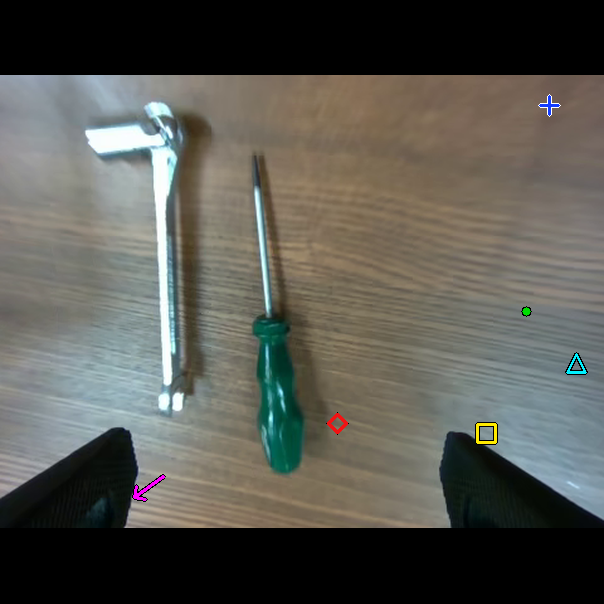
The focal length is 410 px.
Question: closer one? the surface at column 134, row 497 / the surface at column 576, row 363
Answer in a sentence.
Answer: Between the surface at column 576, row 363 and the surface at column 134, row 497, the nearer to the camera turns out to be the surface at column 576, row 363.

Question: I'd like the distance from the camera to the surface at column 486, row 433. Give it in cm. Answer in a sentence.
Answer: The distance between the camera and the surface at column 486, row 433 comes out to 18.3 centimetres.

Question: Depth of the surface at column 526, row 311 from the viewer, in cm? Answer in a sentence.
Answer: Judging by eye, the surface at column 526, row 311 is 16.5 centimetres from the camera.

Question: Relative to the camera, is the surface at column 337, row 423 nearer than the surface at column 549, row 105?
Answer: no

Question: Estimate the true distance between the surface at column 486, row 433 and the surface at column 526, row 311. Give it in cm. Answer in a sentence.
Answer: The straight-line distance between the surface at column 486, row 433 and the surface at column 526, row 311 is 5.8 centimetres.

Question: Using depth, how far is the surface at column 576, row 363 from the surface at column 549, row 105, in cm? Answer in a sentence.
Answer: The surface at column 576, row 363 and the surface at column 549, row 105 are 10.0 centimetres apart.

